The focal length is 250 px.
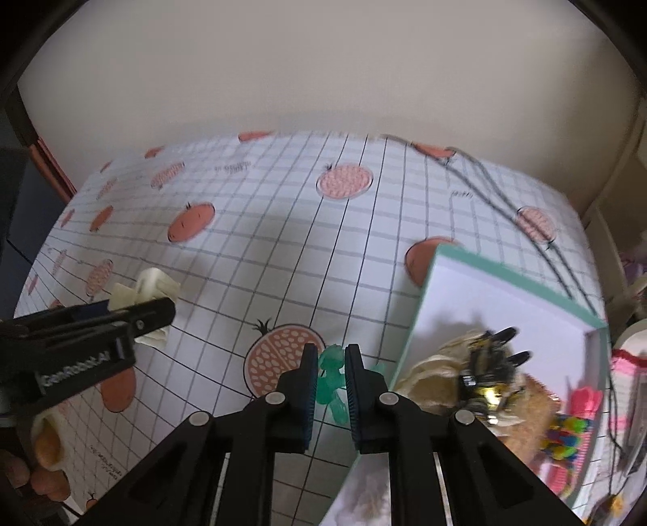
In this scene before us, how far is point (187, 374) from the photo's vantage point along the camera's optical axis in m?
0.19

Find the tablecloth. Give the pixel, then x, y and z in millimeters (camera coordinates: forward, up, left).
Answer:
(283, 251), at (239, 33, 43)

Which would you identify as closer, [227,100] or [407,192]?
[407,192]

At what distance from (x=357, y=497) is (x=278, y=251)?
228mm

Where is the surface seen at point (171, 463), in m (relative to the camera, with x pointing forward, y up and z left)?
(0.047, -0.051, 0.045)

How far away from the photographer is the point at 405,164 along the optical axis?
0.29 metres

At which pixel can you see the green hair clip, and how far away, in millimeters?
(333, 380), 131 millimeters

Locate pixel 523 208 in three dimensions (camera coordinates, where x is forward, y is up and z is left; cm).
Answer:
(24.4, 10.2, -26.1)

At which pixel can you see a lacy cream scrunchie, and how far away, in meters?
[437, 364], 0.140 meters

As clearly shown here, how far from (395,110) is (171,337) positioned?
428 millimetres

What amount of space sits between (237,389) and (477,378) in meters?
0.17

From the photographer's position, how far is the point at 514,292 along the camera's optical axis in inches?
7.36

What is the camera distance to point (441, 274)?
209mm

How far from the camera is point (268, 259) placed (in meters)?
0.24

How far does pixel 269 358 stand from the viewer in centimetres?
19.1

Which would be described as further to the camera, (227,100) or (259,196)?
(227,100)

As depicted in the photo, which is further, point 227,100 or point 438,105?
point 227,100

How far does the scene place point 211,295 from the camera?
22.3cm

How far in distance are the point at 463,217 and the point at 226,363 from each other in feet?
0.92

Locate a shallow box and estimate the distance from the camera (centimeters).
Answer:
(506,279), 18.4 centimeters

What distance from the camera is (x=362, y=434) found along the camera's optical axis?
0.222 ft
